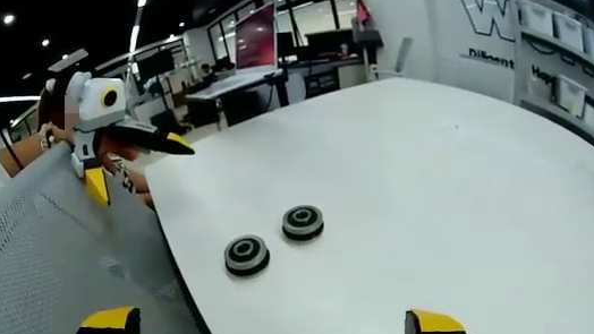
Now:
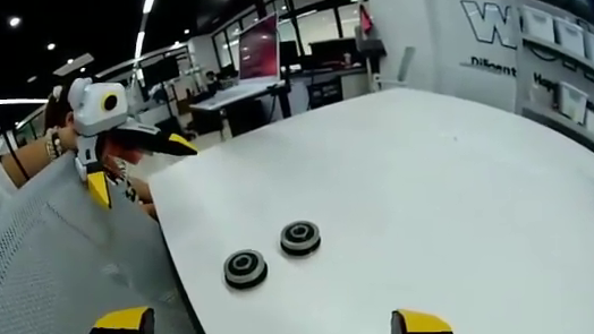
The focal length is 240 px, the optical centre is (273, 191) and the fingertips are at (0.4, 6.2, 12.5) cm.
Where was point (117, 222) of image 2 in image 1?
[115, 215]
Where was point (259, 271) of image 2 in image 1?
[261, 258]
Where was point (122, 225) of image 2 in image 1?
[120, 219]
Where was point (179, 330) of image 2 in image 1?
[178, 323]
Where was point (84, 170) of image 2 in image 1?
[81, 165]
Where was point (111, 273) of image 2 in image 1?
[108, 265]
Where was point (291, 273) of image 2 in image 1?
[294, 259]
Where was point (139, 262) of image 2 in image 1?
[137, 253]
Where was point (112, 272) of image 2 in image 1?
[109, 264]
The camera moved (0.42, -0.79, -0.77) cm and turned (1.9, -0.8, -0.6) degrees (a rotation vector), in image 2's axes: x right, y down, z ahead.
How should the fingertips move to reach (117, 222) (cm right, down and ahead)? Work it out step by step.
Same point in image 1: (115, 215)
Lens distortion: too large to triangulate
Depth by eye ≈ 26.8 cm
Right of the camera ≈ -20.6 cm
Down from the camera ≈ 4.1 cm
From the fingertips = (right, down, depth) − fingertips = (-20.6, 4.1, 26.8) − (0.4, 6.2, 12.5) = (-21.0, -2.1, 14.3) cm
Between the fingers? no
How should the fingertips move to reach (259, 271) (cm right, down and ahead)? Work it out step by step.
Same point in image 1: (261, 258)
Lens distortion: small
With the camera's turn undone = (261, 258) rotated by (-1.9, 0.8, 0.6) degrees = (264, 267)
Shift in x = 264 − 259 = 5 px, too small to triangulate
Depth by eye ≈ 22.1 cm
Right of the camera ≈ -1.3 cm
Down from the camera ≈ 7.7 cm
From the fingertips = (right, down, depth) − fingertips = (-1.3, 7.7, 22.1) − (0.4, 6.2, 12.5) = (-1.7, 1.5, 9.6) cm
Between the fingers? no
